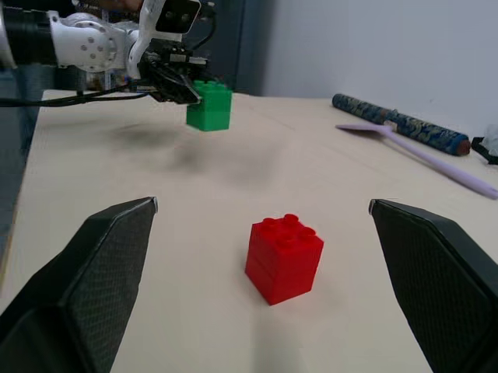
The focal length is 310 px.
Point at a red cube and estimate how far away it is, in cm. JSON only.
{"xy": [284, 257], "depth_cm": 16.3}
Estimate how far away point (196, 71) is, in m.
0.35
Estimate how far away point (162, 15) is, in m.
0.31
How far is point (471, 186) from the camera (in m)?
0.39
